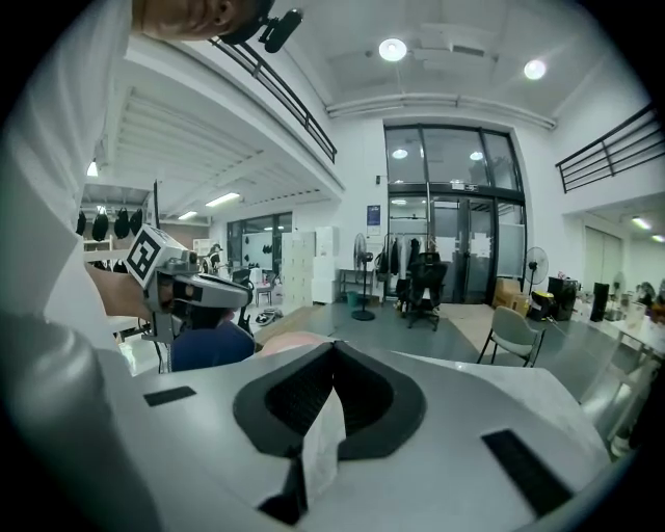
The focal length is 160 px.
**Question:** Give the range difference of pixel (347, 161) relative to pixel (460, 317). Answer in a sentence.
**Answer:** The depth gap between pixel (460, 317) and the farther pixel (347, 161) is 1.13 meters.

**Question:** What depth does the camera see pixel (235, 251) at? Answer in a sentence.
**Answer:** Pixel (235, 251) appears at a camera distance of 5.48 meters.

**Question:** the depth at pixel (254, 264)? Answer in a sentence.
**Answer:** Measured from the camera, pixel (254, 264) is 5.16 meters away.

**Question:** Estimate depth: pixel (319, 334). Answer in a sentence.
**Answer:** Judging by eye, pixel (319, 334) is 2.13 meters from the camera.

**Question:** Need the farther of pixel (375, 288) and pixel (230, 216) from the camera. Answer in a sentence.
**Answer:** Given pixel (375, 288) and pixel (230, 216), the farther one from the lens is pixel (230, 216).

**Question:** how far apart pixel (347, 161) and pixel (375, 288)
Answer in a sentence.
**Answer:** The distance of pixel (347, 161) from pixel (375, 288) is about 3.17 meters.

